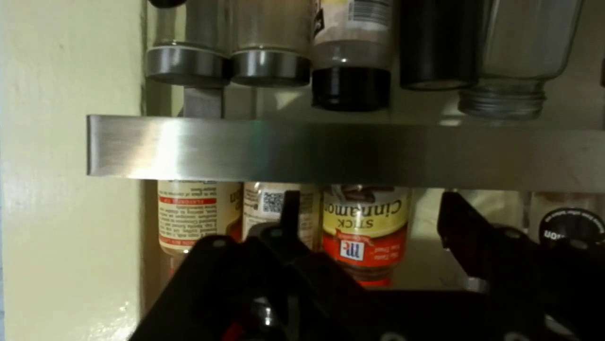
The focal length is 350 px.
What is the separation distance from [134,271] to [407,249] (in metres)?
0.168

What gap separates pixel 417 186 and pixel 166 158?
0.098m

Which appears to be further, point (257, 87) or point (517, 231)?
point (257, 87)

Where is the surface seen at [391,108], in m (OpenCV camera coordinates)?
(0.051, -0.037, 0.204)

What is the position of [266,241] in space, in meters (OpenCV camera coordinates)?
(-0.013, 0.024, 0.117)

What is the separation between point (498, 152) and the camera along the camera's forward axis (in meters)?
0.133

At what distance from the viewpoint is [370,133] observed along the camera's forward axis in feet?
0.436

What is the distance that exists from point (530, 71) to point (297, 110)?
0.124 m

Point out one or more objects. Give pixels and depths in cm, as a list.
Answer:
- printed code (306, 208): 17.5 cm
- dark metal shelf (331, 150): 13.4 cm

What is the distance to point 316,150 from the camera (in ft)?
0.439

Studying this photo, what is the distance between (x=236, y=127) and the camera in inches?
5.27

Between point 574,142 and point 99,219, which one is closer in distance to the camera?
point 574,142

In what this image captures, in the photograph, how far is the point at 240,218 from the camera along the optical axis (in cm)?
19.0

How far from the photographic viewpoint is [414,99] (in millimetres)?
202

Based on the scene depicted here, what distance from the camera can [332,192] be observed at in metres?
0.164

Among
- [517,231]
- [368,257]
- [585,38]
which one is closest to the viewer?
[517,231]

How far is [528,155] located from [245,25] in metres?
0.143

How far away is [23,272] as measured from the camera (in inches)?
8.32
